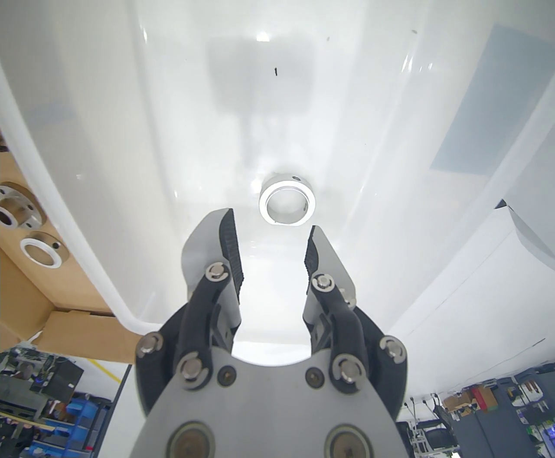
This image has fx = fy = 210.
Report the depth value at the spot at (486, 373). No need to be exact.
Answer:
279 centimetres or so.
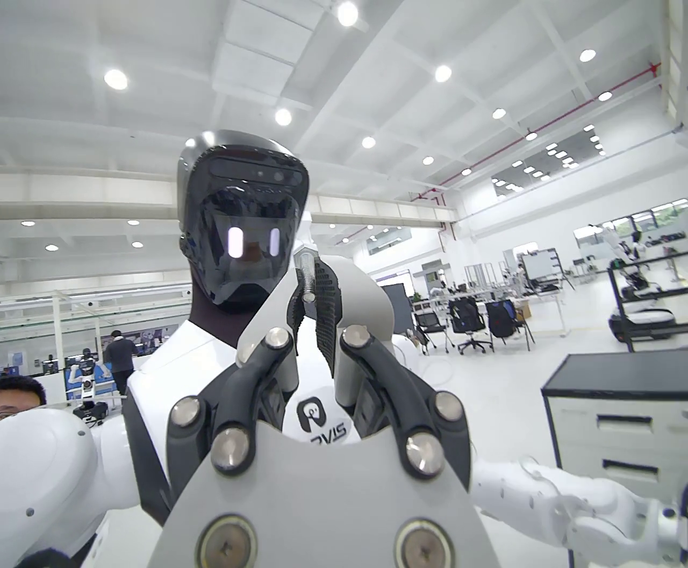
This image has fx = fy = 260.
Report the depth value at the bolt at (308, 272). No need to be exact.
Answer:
13 centimetres or so.
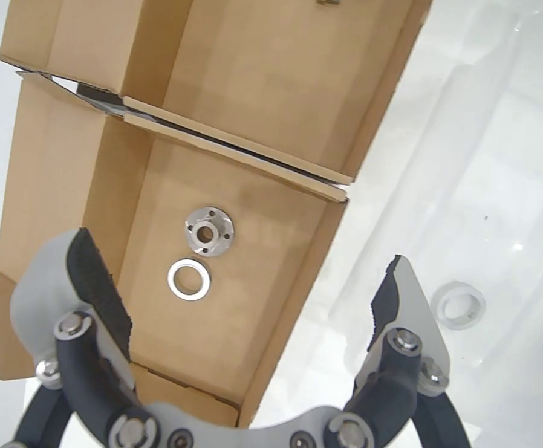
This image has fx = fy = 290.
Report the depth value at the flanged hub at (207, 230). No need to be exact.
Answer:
32 centimetres or so.
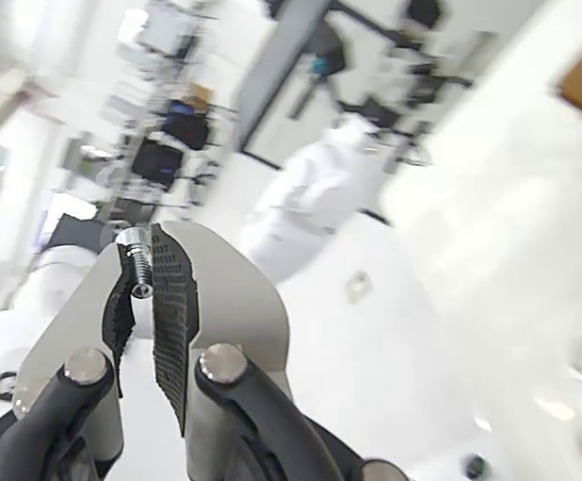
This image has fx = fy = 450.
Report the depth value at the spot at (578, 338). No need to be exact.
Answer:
50 centimetres or so.
